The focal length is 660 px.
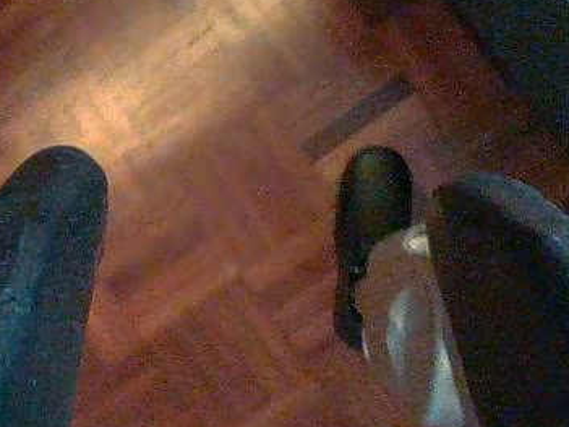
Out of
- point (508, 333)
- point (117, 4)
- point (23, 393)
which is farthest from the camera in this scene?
point (117, 4)

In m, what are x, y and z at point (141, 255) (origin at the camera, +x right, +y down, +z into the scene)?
(-0.145, 0.043, 0.665)

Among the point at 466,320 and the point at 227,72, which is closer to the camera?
the point at 466,320

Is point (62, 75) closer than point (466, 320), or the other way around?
point (466, 320)

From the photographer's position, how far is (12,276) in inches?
2.58

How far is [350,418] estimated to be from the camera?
68.0 centimetres

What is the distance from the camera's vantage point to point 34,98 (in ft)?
2.128

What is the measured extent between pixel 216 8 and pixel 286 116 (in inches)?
5.02

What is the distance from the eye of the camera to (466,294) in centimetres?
9.8

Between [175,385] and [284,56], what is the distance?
34.8 centimetres

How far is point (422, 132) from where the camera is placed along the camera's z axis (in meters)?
0.660

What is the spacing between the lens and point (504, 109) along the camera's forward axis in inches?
25.85

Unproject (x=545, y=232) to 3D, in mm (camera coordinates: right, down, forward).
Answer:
(30, 2, 80)

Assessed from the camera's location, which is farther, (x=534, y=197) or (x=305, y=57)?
(x=305, y=57)

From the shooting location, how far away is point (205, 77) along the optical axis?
2.131 ft

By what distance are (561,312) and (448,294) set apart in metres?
0.031

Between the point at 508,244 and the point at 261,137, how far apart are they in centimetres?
58.1

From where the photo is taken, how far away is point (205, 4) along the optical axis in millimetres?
643

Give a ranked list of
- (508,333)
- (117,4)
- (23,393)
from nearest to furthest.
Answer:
(23,393)
(508,333)
(117,4)

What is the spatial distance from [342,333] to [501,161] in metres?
0.228

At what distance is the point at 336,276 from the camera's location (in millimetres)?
671

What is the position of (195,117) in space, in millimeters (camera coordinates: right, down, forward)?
(-90, -96, 655)

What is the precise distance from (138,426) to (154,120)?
1.016 feet
